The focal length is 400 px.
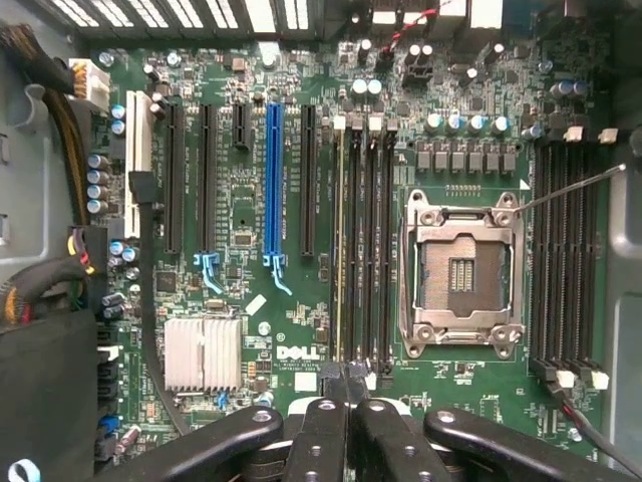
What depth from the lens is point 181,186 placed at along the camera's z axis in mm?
241

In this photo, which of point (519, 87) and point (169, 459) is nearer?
point (169, 459)

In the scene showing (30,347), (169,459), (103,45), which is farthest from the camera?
(103,45)

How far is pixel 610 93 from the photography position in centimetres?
24.3

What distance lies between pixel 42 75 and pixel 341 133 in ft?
0.484

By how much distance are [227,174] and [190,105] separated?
48mm

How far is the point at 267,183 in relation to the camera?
235 mm

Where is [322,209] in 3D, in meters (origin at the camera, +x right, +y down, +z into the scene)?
(0.002, -0.022, 0.243)

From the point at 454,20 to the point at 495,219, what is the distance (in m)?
0.116

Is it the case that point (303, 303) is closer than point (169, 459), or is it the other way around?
point (169, 459)

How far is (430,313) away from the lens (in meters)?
0.239

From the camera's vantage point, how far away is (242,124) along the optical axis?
9.18 inches

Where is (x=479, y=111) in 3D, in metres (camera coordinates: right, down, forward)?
(0.099, -0.083, 0.243)

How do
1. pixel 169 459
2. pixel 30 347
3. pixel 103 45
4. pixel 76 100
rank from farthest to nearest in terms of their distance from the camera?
pixel 103 45, pixel 76 100, pixel 30 347, pixel 169 459

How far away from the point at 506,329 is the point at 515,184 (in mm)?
90

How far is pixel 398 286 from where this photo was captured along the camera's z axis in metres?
0.243

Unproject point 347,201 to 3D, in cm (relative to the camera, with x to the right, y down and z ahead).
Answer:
(1.7, -2.7, 24.1)

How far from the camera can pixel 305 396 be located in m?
0.246

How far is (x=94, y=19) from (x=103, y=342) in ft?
0.622

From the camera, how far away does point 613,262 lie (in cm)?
24.0

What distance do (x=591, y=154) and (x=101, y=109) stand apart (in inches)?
11.80

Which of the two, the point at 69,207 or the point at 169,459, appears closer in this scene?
the point at 169,459

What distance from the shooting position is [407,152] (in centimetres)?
24.3
